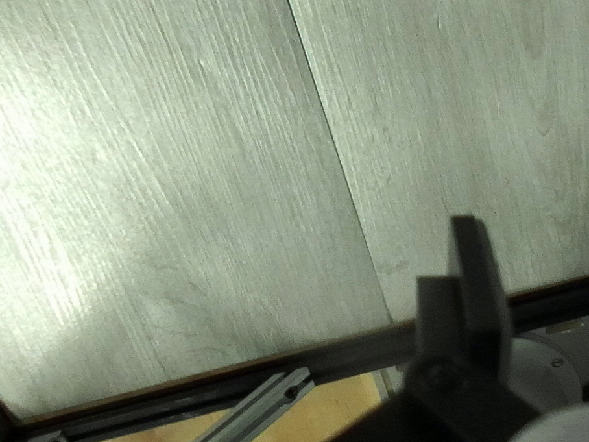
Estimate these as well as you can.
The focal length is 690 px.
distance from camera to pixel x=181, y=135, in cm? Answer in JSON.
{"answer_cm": 46.6}
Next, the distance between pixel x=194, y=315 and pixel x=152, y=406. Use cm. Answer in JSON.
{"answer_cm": 8.2}
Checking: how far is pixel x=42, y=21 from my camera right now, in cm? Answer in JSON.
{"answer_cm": 44.2}
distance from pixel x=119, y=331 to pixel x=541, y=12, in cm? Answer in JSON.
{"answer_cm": 36.7}
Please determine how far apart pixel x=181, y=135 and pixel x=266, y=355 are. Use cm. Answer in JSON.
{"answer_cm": 17.9}
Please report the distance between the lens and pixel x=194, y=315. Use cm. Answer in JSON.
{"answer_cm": 52.5}
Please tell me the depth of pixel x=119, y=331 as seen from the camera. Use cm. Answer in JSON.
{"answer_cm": 53.5}
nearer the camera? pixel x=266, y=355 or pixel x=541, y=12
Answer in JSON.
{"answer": "pixel x=541, y=12"}
